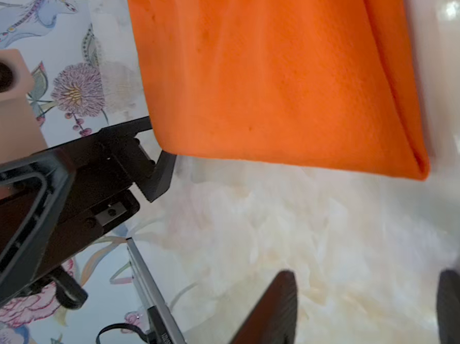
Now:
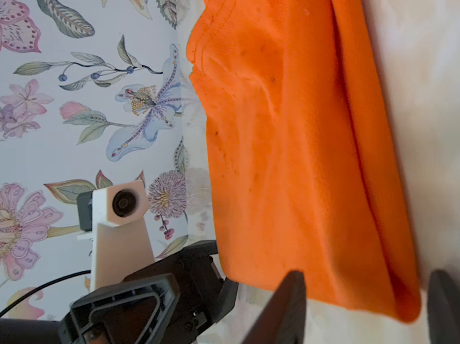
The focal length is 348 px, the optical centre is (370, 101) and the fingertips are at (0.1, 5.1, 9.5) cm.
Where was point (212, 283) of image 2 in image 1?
[144, 164]
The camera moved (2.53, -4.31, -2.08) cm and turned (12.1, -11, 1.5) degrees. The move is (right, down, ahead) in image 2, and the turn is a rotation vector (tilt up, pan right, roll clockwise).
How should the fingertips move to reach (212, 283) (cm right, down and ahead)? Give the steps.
Match in image 1: (144, 164)
Lens distortion: small, but non-square pixels can throw off triangulation
Estimated depth: about 29.1 cm
Right of the camera: about -13.2 cm
Down from the camera: about 14.3 cm
From the fingertips = (right, down, depth) - fingertips = (-13.2, 14.3, 29.1) - (0.1, 5.1, 9.5) = (-13.3, 9.2, 19.6) cm
Between the fingers? no
